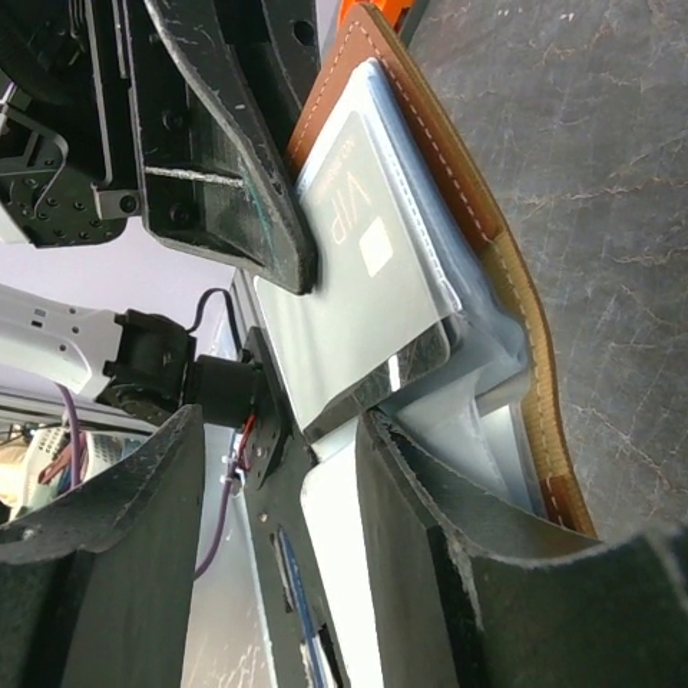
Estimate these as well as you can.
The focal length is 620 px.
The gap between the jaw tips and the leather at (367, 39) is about 8 centimetres.
